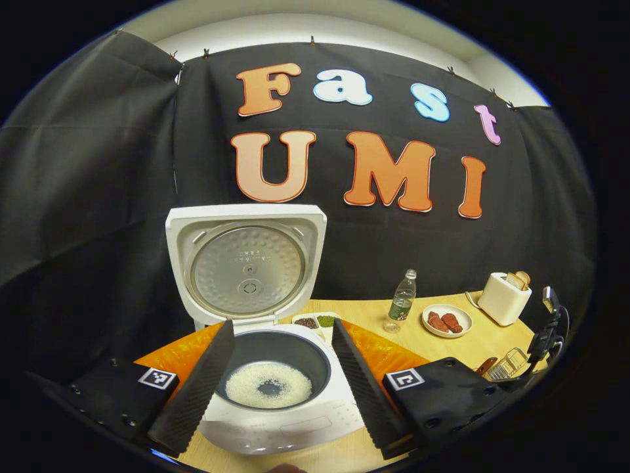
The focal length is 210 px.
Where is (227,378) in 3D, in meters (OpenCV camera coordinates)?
(-0.156, 0.315, 0.291)

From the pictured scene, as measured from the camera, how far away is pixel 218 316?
336 millimetres

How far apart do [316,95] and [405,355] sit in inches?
34.99

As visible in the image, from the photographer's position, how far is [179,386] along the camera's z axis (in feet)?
0.180

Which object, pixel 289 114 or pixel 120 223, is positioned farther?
pixel 289 114

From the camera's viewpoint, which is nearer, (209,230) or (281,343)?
(209,230)

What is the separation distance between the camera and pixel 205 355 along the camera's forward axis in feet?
0.284

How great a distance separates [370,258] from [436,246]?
0.909 feet

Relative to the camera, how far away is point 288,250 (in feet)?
1.065

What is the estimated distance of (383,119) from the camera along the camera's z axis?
0.646 meters

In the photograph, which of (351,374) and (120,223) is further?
(120,223)

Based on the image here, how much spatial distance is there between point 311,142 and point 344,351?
2.471 ft

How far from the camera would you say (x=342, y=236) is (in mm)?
786

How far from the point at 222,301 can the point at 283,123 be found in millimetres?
728

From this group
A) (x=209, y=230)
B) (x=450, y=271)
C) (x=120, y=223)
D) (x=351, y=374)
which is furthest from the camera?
(x=450, y=271)

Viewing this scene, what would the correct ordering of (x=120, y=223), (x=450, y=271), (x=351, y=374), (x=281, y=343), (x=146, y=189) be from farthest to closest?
(x=450, y=271)
(x=146, y=189)
(x=120, y=223)
(x=281, y=343)
(x=351, y=374)

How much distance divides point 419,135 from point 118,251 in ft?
3.862

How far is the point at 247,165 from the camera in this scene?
76.3cm

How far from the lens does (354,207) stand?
2.470 feet

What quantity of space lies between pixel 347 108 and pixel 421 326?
91.3 cm

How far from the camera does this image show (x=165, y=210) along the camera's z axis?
762 mm

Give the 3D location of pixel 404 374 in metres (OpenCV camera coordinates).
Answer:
(0.043, 0.068, 0.068)

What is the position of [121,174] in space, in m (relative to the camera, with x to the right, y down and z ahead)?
(-0.637, -0.248, 0.448)
